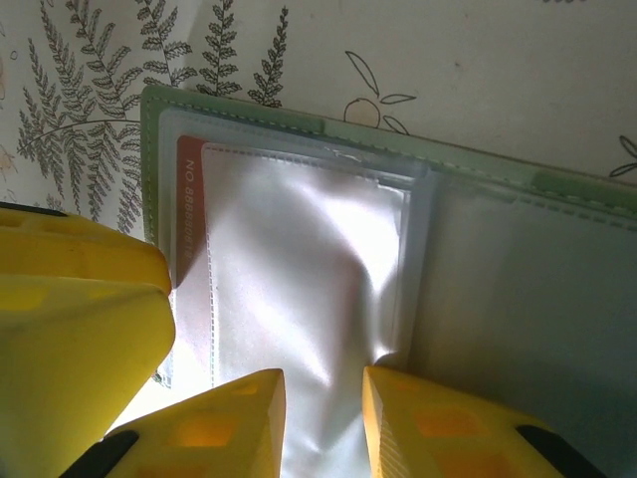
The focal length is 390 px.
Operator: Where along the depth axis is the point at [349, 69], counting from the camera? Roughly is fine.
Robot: 3 in
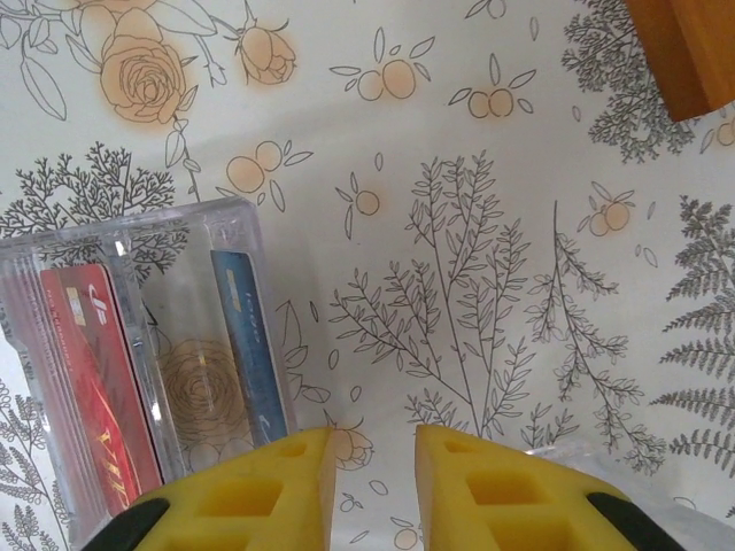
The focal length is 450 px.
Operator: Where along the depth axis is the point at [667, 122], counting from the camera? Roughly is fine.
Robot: 6 in
